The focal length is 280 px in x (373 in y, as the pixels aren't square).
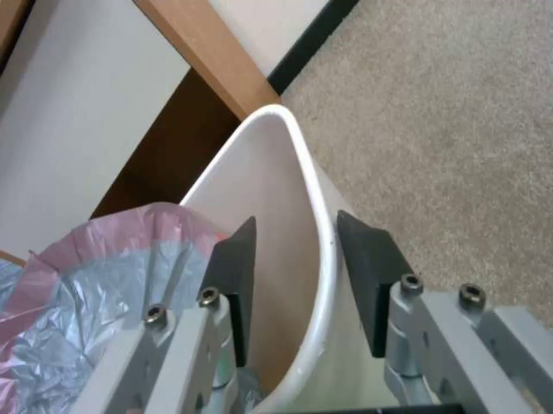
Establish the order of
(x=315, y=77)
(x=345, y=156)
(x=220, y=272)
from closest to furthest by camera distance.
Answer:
(x=220, y=272)
(x=345, y=156)
(x=315, y=77)

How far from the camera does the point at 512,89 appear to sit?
1.258 feet

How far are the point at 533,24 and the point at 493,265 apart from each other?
286 mm

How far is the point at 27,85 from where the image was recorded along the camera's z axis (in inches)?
13.08

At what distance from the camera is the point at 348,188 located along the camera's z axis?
500mm

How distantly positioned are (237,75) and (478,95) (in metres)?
0.379

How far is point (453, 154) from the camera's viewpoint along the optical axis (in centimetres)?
40.2

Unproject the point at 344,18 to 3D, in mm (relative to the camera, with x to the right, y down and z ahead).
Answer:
(173, -364, 722)

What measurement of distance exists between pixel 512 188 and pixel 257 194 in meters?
0.329

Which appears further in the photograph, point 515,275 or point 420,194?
point 420,194

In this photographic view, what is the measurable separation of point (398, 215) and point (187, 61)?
0.339 metres

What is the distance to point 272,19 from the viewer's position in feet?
2.266

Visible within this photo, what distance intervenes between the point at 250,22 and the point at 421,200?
51.0 cm

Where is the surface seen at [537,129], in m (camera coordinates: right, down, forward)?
(0.322, -0.071, 0.346)

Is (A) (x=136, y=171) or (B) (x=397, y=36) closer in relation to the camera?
(B) (x=397, y=36)

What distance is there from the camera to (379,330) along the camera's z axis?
88mm

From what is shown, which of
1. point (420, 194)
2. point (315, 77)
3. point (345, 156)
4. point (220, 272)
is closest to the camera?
point (220, 272)

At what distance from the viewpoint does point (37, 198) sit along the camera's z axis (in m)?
0.407

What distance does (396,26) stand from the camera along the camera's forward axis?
0.584 meters

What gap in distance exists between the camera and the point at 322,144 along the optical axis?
0.595 metres

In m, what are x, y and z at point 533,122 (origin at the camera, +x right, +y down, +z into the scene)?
(0.323, -0.079, 0.352)

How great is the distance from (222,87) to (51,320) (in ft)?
0.949
